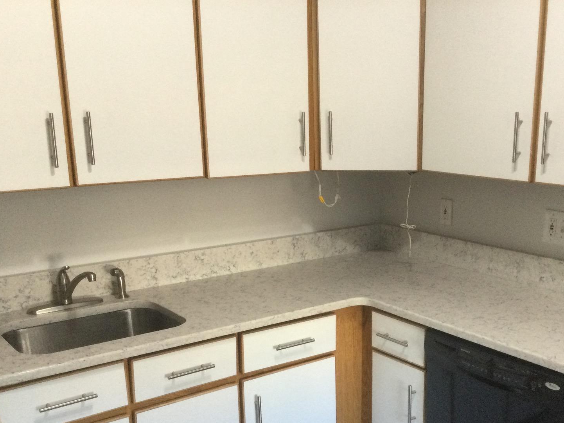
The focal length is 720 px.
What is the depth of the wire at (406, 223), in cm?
286.7
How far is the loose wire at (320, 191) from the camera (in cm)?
293.0
